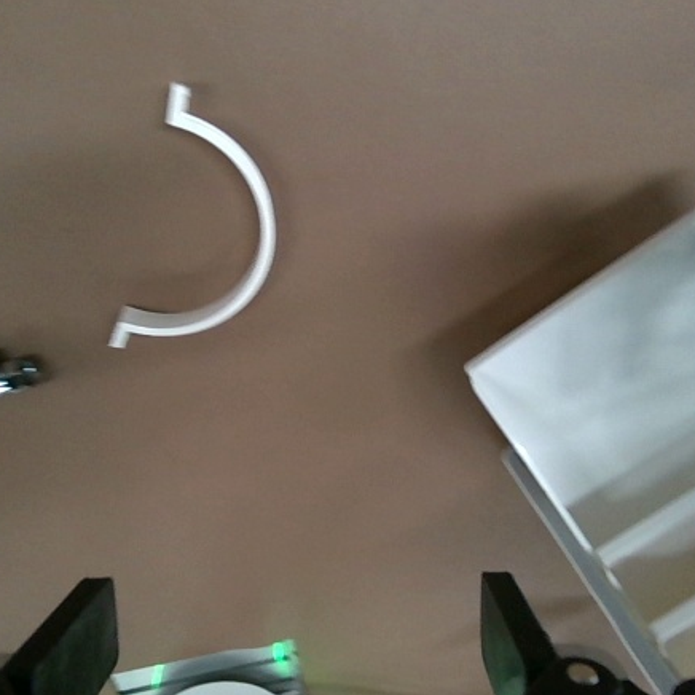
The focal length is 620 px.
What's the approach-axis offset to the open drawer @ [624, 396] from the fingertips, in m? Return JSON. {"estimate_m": 0.315}
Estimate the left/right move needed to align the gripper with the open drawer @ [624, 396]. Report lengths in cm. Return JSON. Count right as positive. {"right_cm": 22.9}
